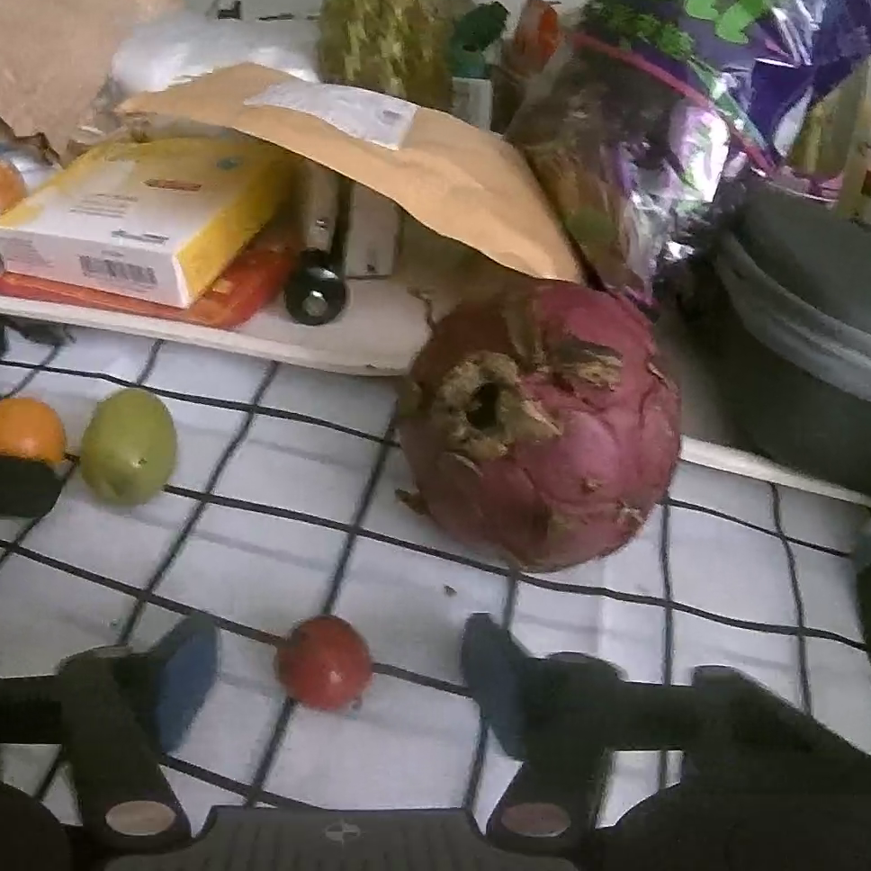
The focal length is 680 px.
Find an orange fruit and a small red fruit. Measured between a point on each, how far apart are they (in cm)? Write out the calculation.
Orange fruit: pixel (17, 427), depth ≈ 17.5 cm
Small red fruit: pixel (325, 661), depth ≈ 14.6 cm
Difference across the image ≈ 10.4 cm
Depth difference = 17.5 − 14.6 = 2.9 cm
Straight-line distance = √(difference across the image² + depth difference²) = √(10.4² + 2.9²) = 10.8 cm
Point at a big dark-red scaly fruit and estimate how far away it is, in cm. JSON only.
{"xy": [539, 432], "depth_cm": 14.0}
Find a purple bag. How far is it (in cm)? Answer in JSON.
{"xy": [710, 63], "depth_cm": 18.7}
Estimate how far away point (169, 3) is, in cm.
36.7
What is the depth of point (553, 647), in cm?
16.3
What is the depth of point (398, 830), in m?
0.056
